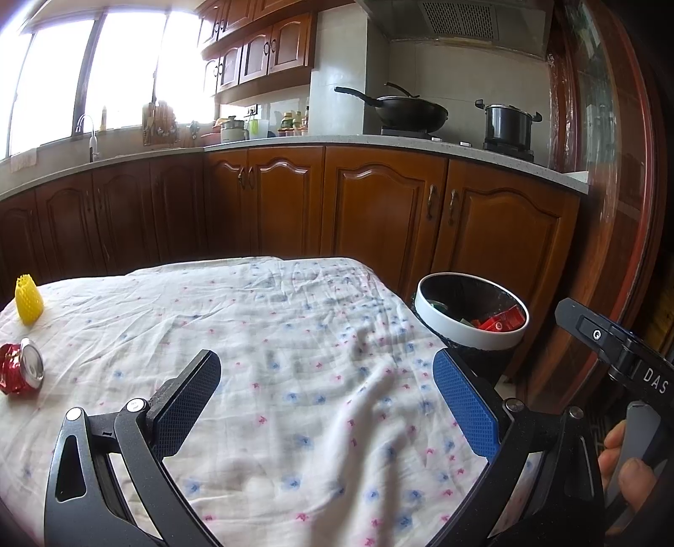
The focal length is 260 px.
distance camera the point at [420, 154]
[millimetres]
677 mm
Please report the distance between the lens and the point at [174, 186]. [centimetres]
120.8 cm
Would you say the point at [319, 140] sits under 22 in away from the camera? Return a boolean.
false
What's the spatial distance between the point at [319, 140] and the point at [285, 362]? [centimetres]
81.8 cm
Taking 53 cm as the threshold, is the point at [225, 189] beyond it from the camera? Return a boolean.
true
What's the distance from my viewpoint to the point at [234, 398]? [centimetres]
20.7 cm
